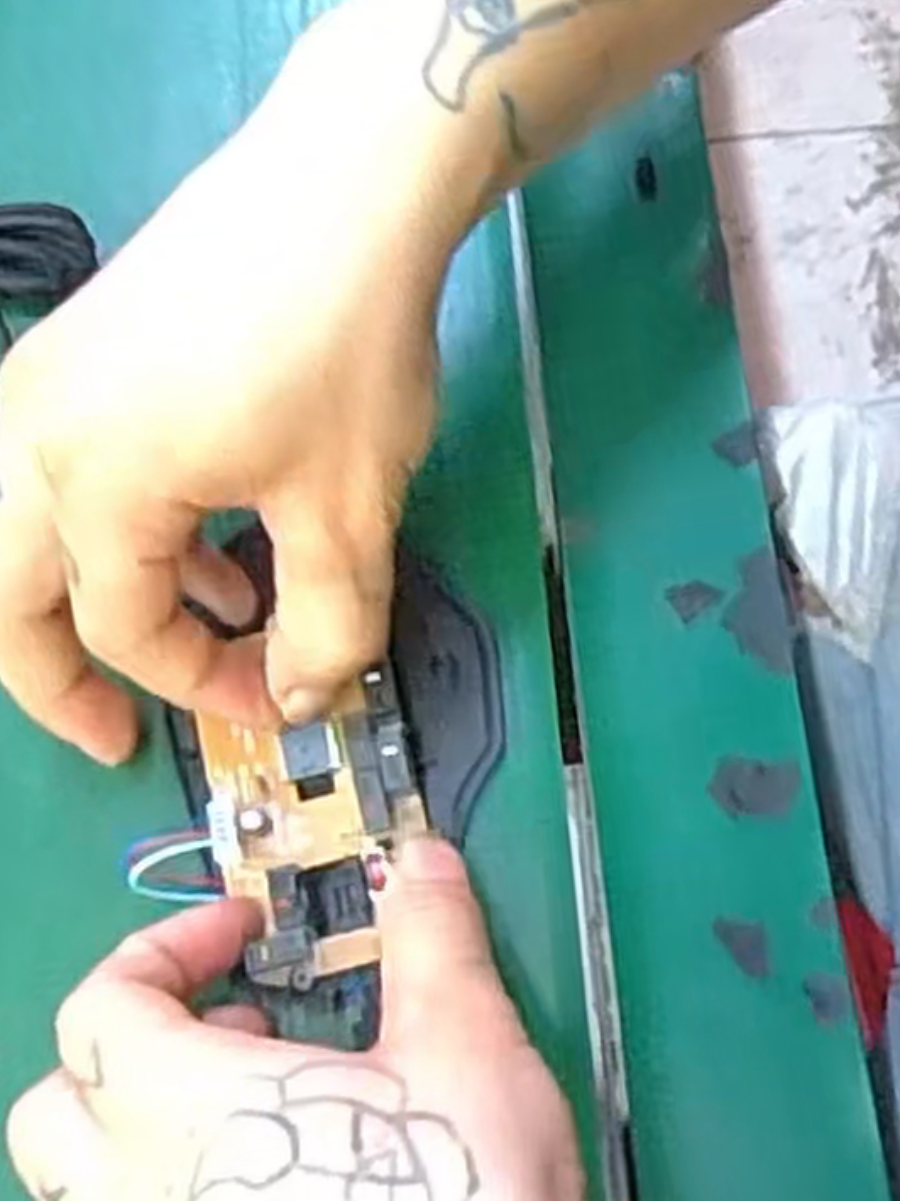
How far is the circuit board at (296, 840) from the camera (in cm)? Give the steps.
Opposite edges: (242, 728), (307, 990)
Actual size ≈ 5.8 cm
Apparent size = √((307 - 242)² + (990 - 728)²) = 270 px
Focal length ≈ 1350 px
Depth = focal length × actual size / apparent size = 1350 × 5.8 / 270 = 29.0 cm
